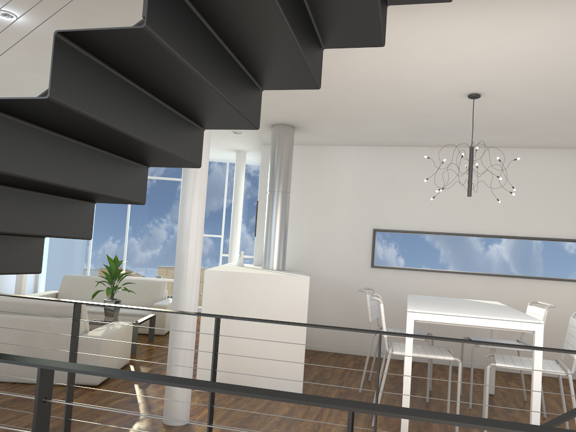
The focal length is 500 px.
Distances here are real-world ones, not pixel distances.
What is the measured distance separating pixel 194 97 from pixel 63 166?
0.49 m

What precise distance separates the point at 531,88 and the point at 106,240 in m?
6.50

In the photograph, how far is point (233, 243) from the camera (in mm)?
6912

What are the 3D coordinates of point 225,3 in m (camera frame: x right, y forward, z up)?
(-0.17, 1.36, 0.62)

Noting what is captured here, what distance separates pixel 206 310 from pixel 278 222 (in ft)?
4.41

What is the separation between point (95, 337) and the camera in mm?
3408

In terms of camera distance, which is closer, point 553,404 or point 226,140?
point 553,404

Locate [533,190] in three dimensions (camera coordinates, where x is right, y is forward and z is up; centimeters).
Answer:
(241, 489, 37)

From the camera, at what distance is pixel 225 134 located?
6.10 m

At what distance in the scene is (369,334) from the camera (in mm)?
5171

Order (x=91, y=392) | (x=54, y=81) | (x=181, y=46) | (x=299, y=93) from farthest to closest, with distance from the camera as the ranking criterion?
(x=299, y=93), (x=91, y=392), (x=181, y=46), (x=54, y=81)

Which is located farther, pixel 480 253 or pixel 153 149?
pixel 480 253

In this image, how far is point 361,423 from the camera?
9.89ft

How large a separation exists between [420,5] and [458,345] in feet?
11.8

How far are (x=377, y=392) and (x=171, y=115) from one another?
1.31m

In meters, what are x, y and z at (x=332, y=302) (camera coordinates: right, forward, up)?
(0.47, 5.28, -0.78)

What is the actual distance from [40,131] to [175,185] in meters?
6.54

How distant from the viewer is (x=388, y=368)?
183 inches

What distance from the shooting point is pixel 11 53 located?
12.7 feet

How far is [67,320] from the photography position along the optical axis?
11.2 ft

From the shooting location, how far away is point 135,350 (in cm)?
450

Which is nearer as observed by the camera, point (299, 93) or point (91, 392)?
point (91, 392)

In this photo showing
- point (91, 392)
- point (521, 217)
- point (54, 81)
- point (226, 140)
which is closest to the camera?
point (54, 81)
